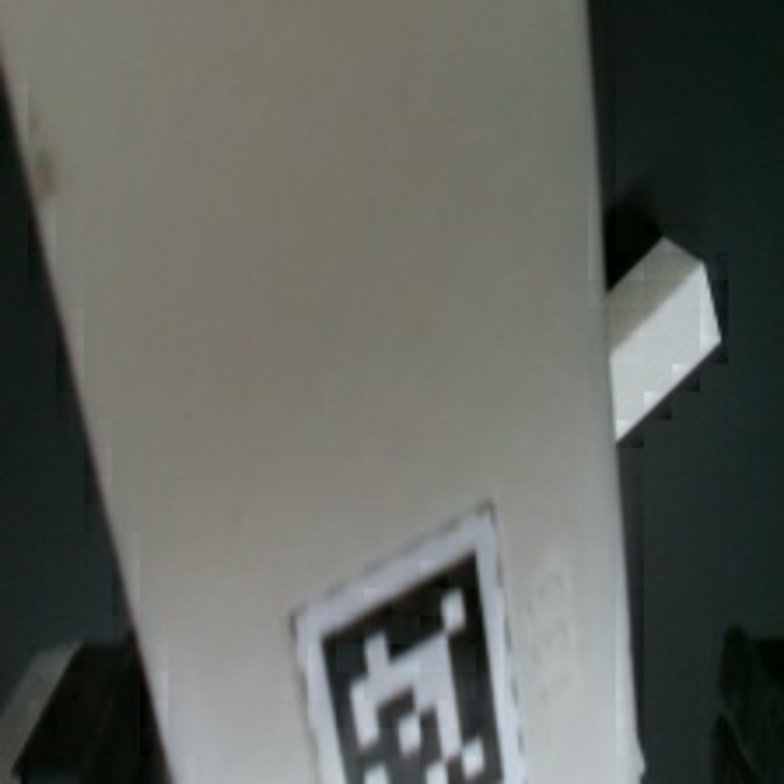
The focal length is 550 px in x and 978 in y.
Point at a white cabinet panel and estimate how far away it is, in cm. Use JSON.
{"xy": [316, 351], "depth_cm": 6.0}
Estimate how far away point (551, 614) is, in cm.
7.0
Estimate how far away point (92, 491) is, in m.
0.24
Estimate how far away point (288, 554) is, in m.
0.06
